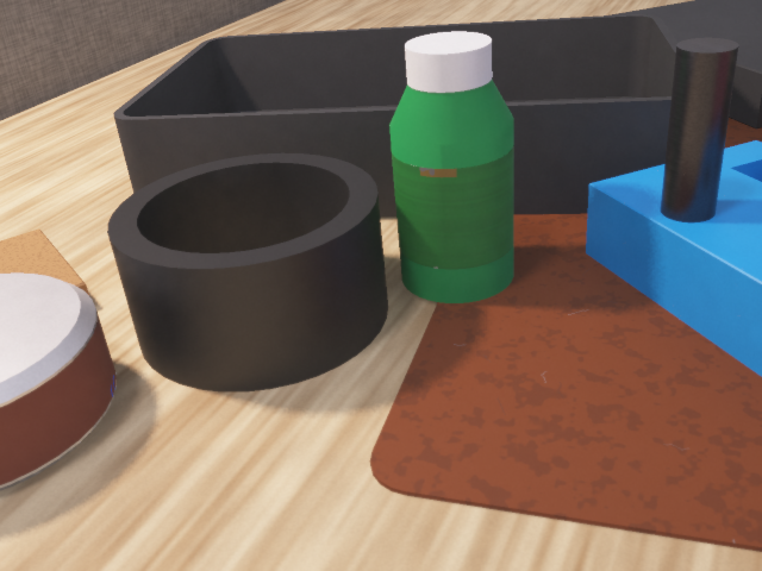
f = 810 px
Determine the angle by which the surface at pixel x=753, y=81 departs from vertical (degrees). 0°
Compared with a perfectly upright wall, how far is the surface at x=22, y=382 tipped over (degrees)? 45°
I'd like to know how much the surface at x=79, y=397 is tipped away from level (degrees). 90°
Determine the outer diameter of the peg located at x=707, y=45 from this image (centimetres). 1.9 cm
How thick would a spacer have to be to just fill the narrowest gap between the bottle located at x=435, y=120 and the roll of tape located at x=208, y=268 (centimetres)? 0.8 cm
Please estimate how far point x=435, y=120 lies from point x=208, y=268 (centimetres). 9.2 cm
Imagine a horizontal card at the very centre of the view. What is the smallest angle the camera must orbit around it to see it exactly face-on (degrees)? 60°
